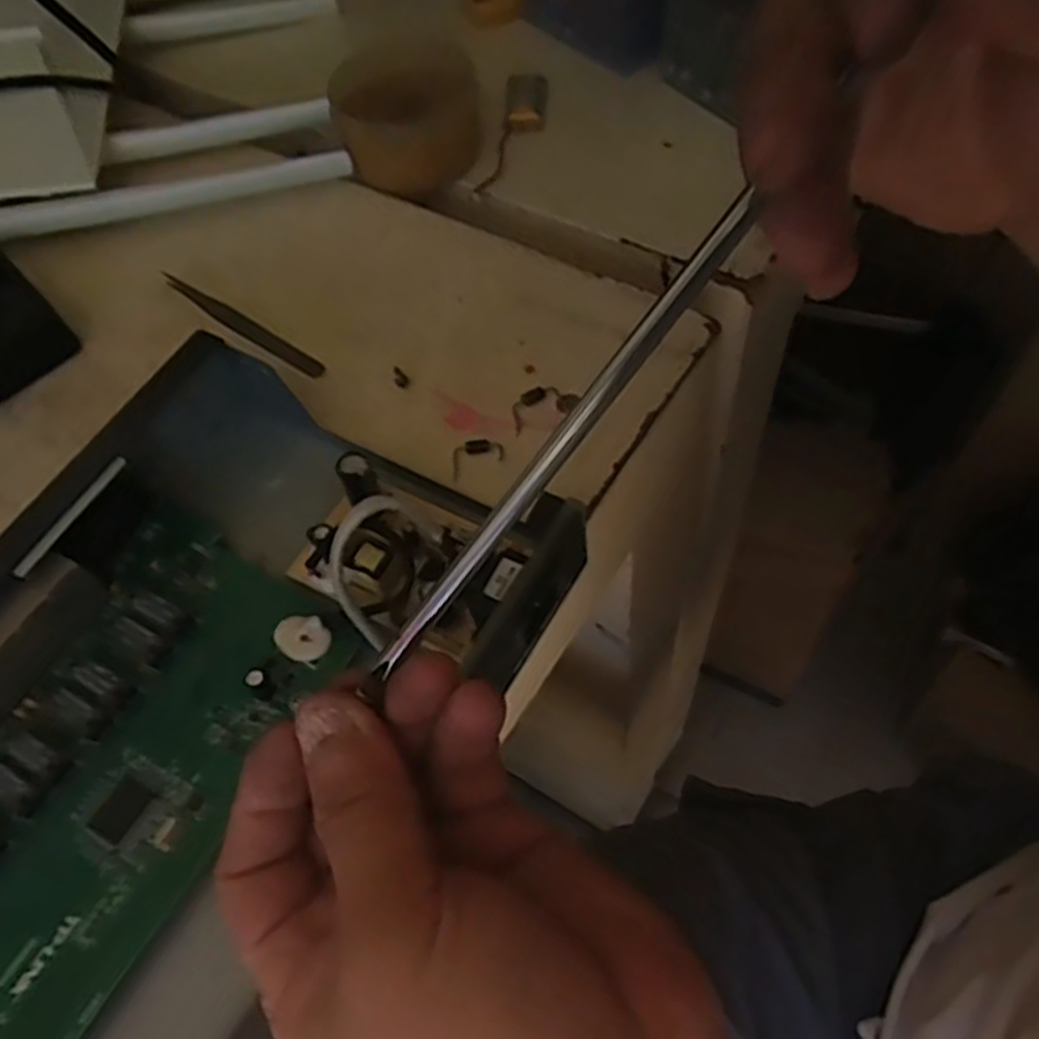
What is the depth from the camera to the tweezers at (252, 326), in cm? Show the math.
Edges: (163, 276), (324, 375)
True size across the view ~ 8.9 cm
Size in the image = sqrt((324 - 163)**2 + (375 - 276)**2) = 189 px
Focal length ~ 850 px
Depth = focal length * true size / size in the image = 850 * 8.9 / 189 = 40.0 cm
